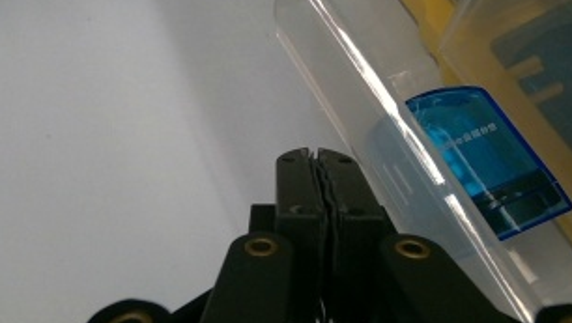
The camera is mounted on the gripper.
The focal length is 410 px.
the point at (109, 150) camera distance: 203 mm
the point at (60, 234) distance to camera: 190 mm
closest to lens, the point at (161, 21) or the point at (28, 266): the point at (28, 266)
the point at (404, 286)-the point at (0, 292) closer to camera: the point at (404, 286)
